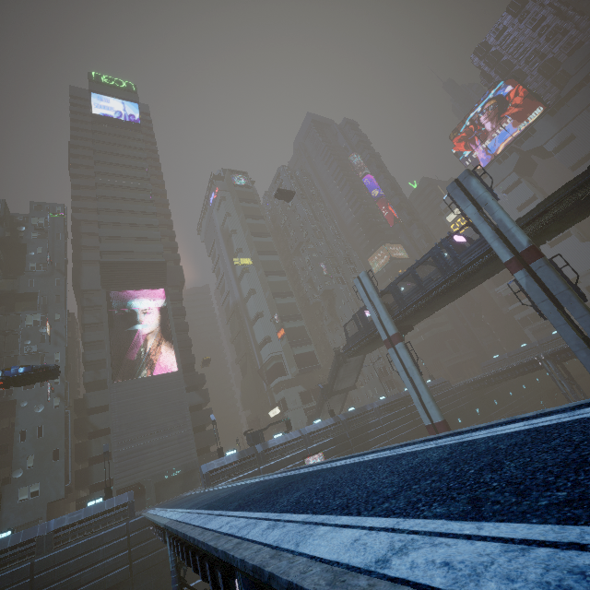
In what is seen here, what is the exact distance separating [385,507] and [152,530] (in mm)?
28460

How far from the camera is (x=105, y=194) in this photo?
50.7m

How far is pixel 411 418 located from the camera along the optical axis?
42.6 metres

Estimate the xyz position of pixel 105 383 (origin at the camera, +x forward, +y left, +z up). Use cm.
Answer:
(4147, 2663, -1251)

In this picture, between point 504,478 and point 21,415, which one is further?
point 21,415

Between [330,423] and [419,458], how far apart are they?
1391 inches

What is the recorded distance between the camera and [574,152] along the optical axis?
67438mm

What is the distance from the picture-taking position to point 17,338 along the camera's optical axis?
1511 inches

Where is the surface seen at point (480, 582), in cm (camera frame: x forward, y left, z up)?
(157, -99, -153)

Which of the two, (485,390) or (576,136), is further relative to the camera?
(576,136)

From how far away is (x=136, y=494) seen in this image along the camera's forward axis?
34.6 m

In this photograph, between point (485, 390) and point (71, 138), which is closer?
point (485, 390)

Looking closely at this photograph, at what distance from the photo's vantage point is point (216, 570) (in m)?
7.14

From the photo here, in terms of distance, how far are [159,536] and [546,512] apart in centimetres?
2349

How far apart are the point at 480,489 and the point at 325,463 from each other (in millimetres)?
8149

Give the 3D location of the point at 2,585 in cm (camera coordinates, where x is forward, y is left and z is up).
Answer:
(2016, 2000, -1987)

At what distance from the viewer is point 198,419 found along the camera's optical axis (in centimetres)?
4362

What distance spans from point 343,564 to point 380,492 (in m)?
1.72

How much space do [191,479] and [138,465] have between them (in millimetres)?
6598

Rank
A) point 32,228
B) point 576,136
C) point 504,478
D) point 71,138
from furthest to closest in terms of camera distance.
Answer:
point 576,136 → point 71,138 → point 32,228 → point 504,478

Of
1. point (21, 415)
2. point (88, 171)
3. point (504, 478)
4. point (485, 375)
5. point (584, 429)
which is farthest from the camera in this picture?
point (88, 171)

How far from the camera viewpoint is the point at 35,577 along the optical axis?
20938 millimetres

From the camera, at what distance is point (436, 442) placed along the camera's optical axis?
589 centimetres
